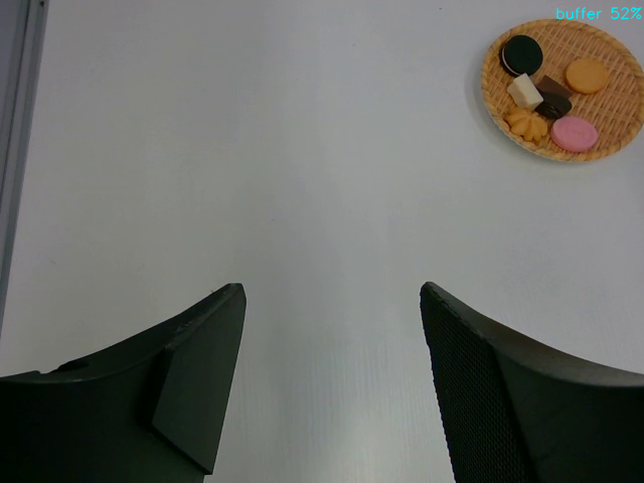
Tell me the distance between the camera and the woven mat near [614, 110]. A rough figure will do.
0.41 m
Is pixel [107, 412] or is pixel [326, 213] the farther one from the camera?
pixel [326, 213]
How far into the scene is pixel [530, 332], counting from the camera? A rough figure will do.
0.37 m
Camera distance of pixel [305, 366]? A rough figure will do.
0.36 m
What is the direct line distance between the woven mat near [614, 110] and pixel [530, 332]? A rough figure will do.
0.26 m
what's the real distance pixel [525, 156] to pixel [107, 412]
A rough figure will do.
0.45 m
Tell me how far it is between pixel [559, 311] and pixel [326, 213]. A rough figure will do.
0.24 m
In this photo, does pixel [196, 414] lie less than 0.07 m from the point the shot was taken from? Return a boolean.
false
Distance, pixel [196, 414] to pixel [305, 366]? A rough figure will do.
0.27 m
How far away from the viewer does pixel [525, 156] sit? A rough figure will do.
0.42 m
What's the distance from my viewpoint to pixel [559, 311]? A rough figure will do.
0.37 m
